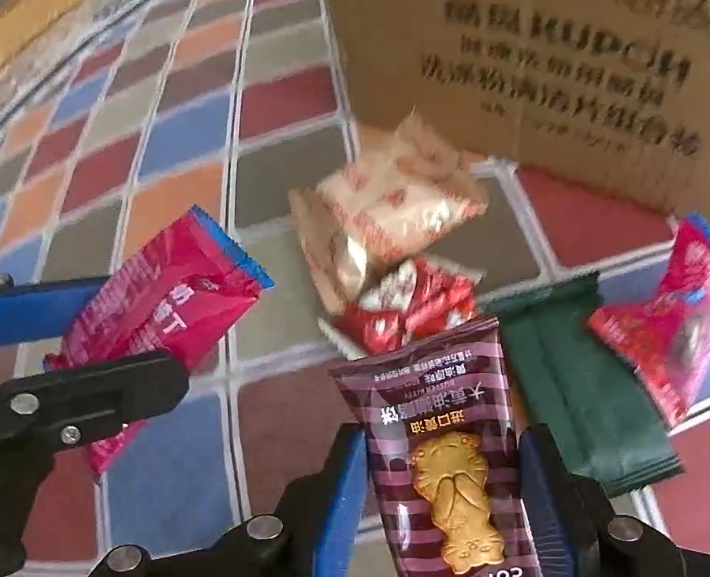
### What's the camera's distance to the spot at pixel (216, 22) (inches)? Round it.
Approximately 17 in.

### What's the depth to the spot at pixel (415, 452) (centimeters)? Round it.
The depth is 11 cm.

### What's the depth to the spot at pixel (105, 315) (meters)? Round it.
Roughly 0.13 m.

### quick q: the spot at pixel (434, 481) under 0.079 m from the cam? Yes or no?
No

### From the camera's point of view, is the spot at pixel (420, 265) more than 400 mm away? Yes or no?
No

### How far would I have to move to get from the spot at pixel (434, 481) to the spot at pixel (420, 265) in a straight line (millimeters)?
103 mm

